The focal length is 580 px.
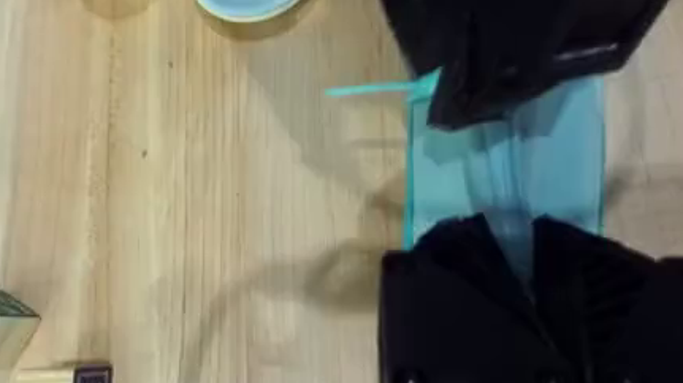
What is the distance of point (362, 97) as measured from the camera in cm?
30.2

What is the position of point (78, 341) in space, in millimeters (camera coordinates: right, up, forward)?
(-135, -77, 305)

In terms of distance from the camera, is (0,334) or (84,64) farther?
(84,64)

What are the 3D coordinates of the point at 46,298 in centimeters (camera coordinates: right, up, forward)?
(-15.6, -5.7, 31.5)

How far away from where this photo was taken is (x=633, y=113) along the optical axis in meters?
0.269

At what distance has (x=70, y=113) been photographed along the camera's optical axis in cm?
34.1

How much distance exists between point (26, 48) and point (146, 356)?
0.205 m

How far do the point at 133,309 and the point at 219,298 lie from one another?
46 millimetres

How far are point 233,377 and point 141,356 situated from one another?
50mm

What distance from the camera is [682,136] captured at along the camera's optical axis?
261 millimetres

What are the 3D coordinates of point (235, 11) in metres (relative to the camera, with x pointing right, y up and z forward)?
(-0.057, 0.098, 0.315)

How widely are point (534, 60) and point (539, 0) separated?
0.047 feet

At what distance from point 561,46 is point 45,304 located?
0.299 metres

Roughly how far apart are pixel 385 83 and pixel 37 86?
0.209 m

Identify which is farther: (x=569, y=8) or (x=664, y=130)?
(x=664, y=130)

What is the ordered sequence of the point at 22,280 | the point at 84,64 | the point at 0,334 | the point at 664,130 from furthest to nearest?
the point at 84,64 → the point at 22,280 → the point at 0,334 → the point at 664,130

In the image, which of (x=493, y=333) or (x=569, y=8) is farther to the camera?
(x=493, y=333)

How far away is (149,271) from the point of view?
305 mm

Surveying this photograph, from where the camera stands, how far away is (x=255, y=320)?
0.939ft

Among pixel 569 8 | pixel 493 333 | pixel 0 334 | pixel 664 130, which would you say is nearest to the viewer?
pixel 569 8

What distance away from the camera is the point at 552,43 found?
107mm

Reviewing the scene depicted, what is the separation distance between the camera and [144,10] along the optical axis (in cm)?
34.7

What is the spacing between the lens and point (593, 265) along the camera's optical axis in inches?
5.90
